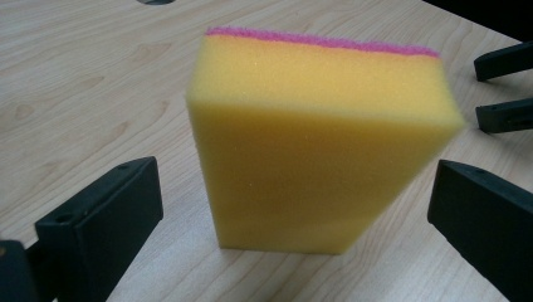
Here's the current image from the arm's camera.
Prompt: In the real world, how wide is the yellow sponge at x=321, y=144?
Response: 2.6 inches

Prompt: Where along the depth axis is the yellow sponge at x=321, y=144, counting from the camera?
Response: 2.9 inches

